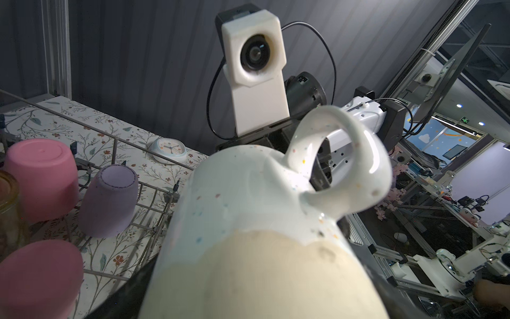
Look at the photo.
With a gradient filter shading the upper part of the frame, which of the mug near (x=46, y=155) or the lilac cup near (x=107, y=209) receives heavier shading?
the mug
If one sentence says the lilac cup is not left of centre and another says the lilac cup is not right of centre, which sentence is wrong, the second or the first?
the first
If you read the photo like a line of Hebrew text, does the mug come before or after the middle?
after
